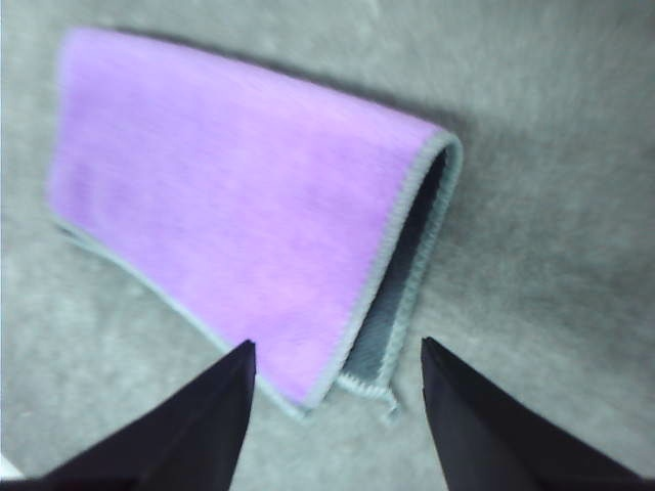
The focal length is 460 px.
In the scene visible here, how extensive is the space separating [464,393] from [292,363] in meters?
0.112

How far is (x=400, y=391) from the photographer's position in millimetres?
179

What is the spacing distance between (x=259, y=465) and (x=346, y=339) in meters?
0.083

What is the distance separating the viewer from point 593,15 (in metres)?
0.148

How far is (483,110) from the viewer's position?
0.541 ft

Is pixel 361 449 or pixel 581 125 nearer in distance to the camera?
pixel 581 125

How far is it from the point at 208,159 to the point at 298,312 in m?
0.087

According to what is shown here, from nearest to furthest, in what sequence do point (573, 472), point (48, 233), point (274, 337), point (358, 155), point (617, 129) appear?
point (573, 472)
point (617, 129)
point (358, 155)
point (274, 337)
point (48, 233)

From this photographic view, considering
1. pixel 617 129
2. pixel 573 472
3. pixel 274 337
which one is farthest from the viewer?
pixel 274 337

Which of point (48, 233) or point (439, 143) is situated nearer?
point (439, 143)

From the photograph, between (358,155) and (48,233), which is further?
(48,233)

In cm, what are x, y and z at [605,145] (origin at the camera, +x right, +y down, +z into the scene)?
(8.4, -3.1, 14.6)

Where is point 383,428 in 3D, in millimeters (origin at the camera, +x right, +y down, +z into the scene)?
(18, 72, 182)

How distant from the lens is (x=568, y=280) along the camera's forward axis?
0.493ft

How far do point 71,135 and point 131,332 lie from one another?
11.8cm

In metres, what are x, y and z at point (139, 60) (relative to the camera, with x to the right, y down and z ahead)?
(-0.097, -0.091, 0.231)

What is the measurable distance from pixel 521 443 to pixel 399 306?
0.099 metres

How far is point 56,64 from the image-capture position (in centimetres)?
29.7

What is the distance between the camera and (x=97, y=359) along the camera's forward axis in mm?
275

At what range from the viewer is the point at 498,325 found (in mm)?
161

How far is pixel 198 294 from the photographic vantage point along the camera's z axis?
227 millimetres

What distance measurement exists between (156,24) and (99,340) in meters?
0.182

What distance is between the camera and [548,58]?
15.5 centimetres
